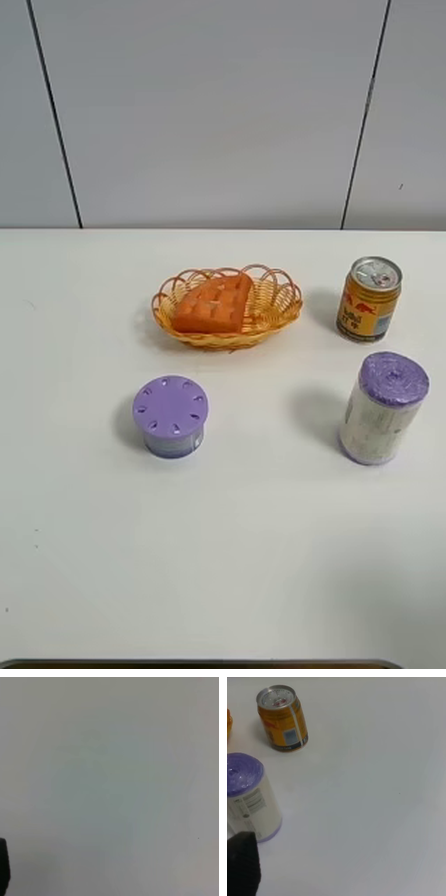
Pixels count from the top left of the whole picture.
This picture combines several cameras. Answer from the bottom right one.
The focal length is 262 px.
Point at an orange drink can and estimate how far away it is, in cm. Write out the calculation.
Pixel: (282, 718)
Endpoints: (272, 686), (292, 750)
Size in pixels = √((292 − 272)² + (750 − 686)²) = 67 px
Real size ≈ 12.3 cm
Depth = focal length × real size ÷ size in pixels = 262 × 12.3 ÷ 67 = 48.1 cm
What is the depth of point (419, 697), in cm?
62.8
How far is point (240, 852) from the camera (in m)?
0.105
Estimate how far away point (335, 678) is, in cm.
68.6
